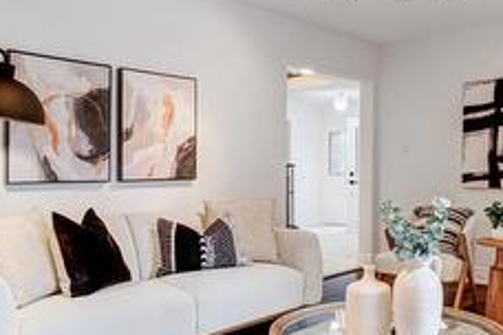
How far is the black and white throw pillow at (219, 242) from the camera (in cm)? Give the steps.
Edges: (221, 217), (221, 268)
True size ~ 33.6 cm
Apparent size = 268 - 217 = 51 px
Focal length ~ 540 px
Depth = focal length * true size / apparent size = 540 * 33.6 / 51 = 355.8 cm
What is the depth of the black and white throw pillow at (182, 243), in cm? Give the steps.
Edges: (164, 218), (164, 275)
True size ~ 36.3 cm
Apparent size = 275 - 218 = 57 px
Depth = focal length * true size / apparent size = 540 * 36.3 / 57 = 343.9 cm
